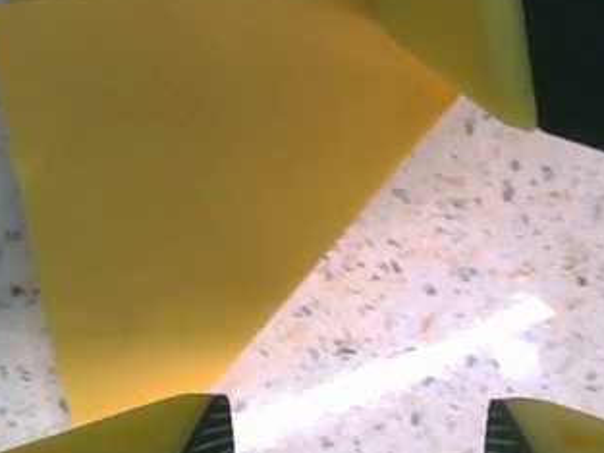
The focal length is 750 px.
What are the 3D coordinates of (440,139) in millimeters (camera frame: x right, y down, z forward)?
(28, -17, 147)

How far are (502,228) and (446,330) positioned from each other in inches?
0.95

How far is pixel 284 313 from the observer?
147mm

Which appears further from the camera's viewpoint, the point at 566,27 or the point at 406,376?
the point at 406,376

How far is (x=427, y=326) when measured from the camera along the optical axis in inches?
6.09

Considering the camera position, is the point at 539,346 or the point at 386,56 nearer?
the point at 386,56

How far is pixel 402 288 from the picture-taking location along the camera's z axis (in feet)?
0.50

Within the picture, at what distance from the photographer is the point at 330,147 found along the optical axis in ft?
0.47

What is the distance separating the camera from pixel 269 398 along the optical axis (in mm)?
150

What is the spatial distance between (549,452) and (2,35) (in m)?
0.10

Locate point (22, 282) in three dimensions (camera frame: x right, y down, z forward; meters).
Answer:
(-0.048, 0.009, 0.135)

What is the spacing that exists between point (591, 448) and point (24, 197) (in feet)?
0.33

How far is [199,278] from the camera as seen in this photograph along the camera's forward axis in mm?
142

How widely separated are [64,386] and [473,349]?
0.08 metres

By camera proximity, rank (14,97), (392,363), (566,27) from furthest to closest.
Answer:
(392,363), (14,97), (566,27)

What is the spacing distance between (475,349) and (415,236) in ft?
0.09

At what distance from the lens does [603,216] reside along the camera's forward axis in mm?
159

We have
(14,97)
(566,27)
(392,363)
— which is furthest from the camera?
(392,363)

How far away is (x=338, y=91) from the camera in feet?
0.46

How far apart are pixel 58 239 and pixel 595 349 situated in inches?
4.50

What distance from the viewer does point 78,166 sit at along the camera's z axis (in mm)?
133

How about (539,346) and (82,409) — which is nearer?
(82,409)

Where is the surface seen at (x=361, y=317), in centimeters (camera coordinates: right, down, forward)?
(1.2, 1.8, 15.1)
